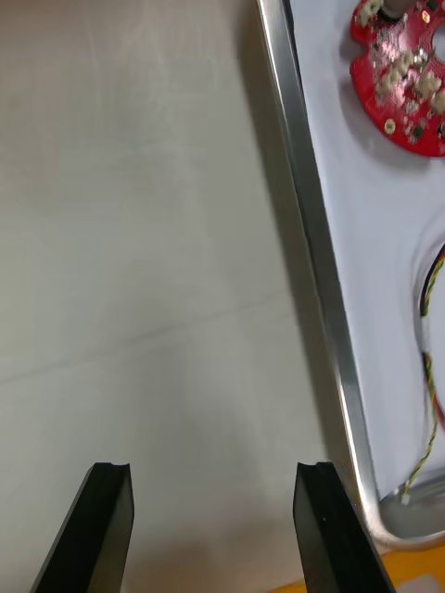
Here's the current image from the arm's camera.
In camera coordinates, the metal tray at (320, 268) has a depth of 19 cm.
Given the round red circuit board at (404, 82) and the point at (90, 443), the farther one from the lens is the point at (90, 443).
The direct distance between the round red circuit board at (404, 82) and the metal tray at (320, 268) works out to 10 cm.
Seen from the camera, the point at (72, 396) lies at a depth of 20 cm.
